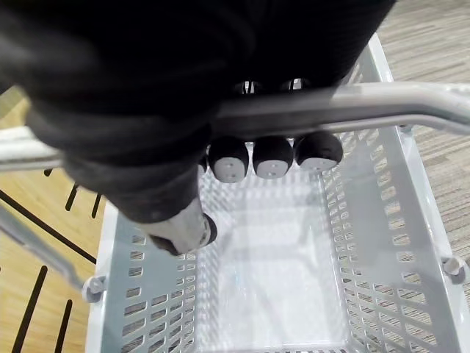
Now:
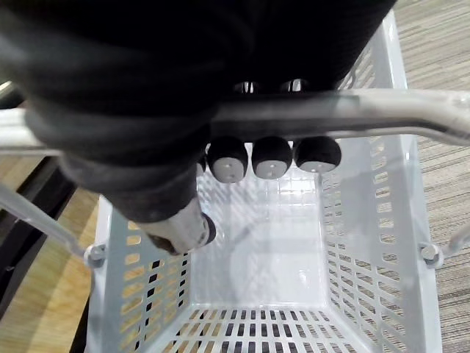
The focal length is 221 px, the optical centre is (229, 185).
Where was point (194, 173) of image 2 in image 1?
on the gripper
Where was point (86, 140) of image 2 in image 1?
on the gripper
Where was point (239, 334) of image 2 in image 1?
out of view
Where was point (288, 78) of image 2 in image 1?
on the gripper
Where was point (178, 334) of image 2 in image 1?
out of view
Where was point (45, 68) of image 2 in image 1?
on the gripper
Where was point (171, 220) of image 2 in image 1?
on the gripper
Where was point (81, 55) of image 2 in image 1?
on the gripper
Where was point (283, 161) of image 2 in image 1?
on the gripper
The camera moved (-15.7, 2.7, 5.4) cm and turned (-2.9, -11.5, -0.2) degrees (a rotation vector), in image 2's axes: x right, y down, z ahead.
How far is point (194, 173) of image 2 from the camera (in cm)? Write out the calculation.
Match in image 1: it moves with the camera, so can't triangulate
Estimated depth ≈ 7.2 cm
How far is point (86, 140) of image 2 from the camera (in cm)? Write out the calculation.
Match in image 1: it moves with the camera, so can't triangulate
Estimated depth ≈ 5.0 cm
